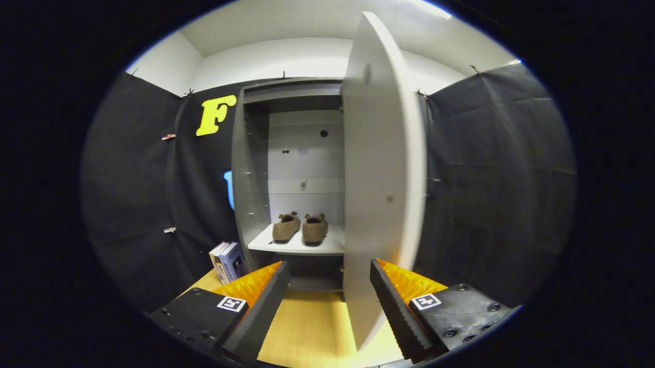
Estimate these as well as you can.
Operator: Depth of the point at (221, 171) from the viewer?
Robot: 0.790 metres
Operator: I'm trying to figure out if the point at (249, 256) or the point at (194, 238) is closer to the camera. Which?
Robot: the point at (249, 256)
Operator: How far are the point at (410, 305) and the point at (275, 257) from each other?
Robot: 0.804 metres
